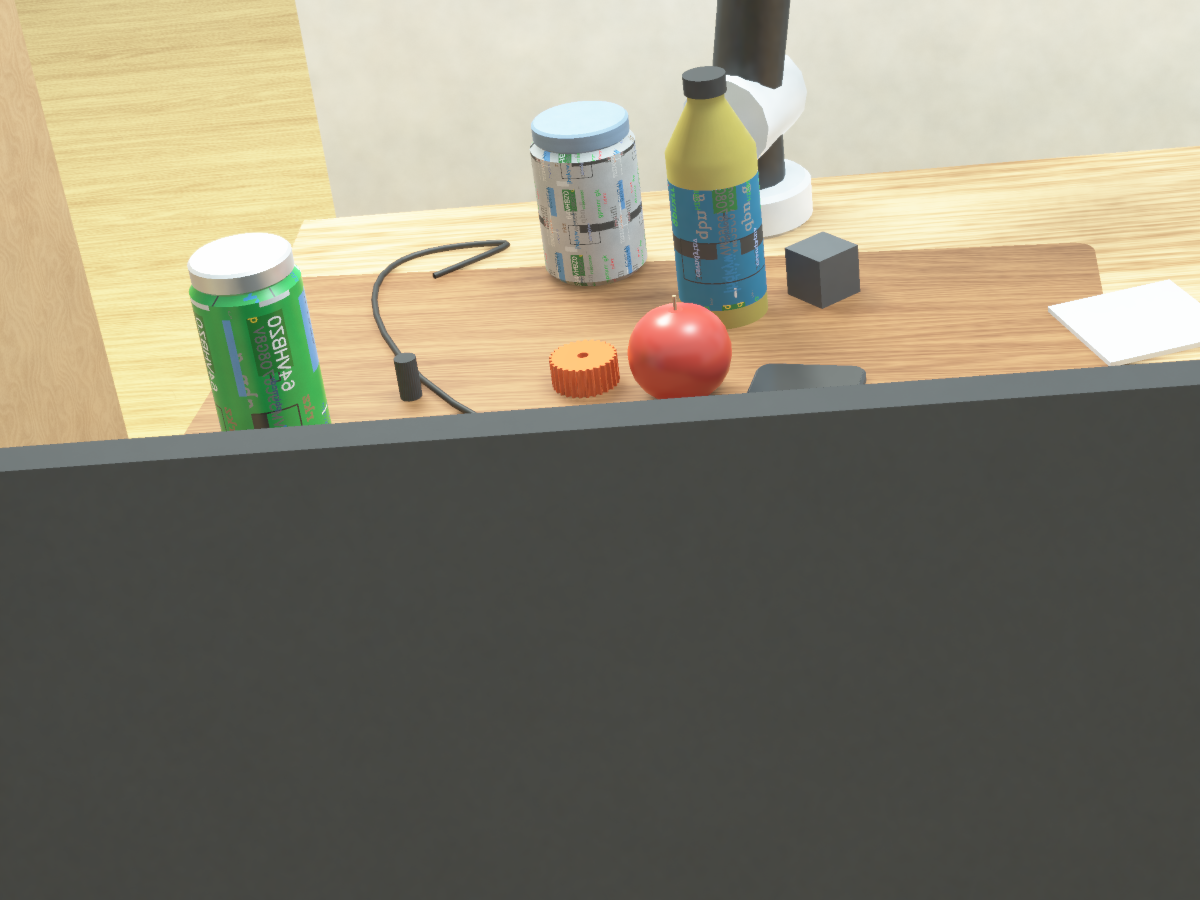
Measured in 3D, the distance from the cube at pixel column 822, row 269 to the tile at pixel column 1134, row 322 is 0.7ft.
Seen from the camera, pixel column 749, row 693 lies at a depth of 2.8ft.
The distance from the camera to the cube at pixel column 822, row 269 is 4.7ft.
The straight-line distance between the gear at pixel column 584, row 368 and pixel column 749, row 693 is 1.8ft.
The z-distance from the camera to the gear at pixel column 584, row 368 is 4.5ft.
